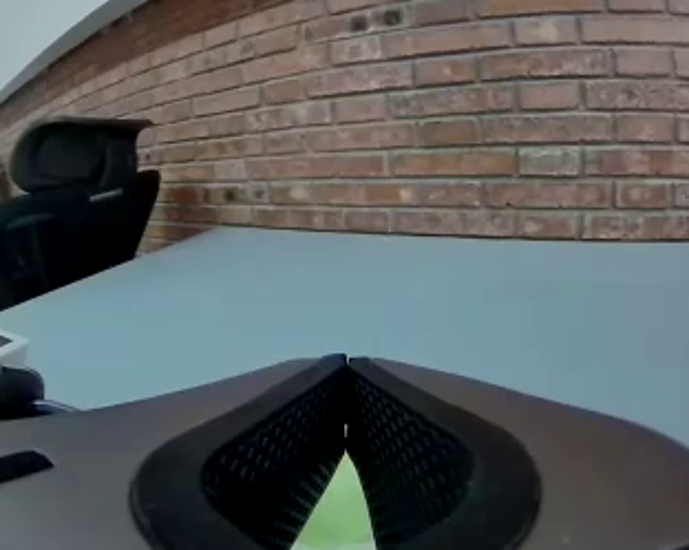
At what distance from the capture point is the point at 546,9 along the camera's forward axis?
0.392 m

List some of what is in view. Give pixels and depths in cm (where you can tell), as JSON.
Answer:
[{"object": "green vegetable", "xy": [336, 517]}, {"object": "chair", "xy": [80, 204], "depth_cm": 56.5}]

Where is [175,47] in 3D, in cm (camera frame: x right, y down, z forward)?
(-47.2, -59.4, 70.5)

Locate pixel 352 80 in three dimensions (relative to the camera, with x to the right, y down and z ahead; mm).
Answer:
(15, -377, 575)

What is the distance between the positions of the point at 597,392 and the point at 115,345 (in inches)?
19.70

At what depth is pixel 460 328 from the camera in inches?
14.64

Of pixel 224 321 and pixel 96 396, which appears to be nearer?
pixel 96 396

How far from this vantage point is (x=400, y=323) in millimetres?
395

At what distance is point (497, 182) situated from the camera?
0.549m

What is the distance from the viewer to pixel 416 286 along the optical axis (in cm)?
47.3

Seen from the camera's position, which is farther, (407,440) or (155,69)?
(155,69)

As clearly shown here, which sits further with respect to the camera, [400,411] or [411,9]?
[411,9]

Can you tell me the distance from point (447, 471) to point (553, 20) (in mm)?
651

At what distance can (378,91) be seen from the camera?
566mm

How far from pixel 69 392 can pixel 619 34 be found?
897mm

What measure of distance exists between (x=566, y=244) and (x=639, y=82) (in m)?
0.310

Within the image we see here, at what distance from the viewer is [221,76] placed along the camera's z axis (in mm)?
685

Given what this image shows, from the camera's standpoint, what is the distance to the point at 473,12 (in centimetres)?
44.0
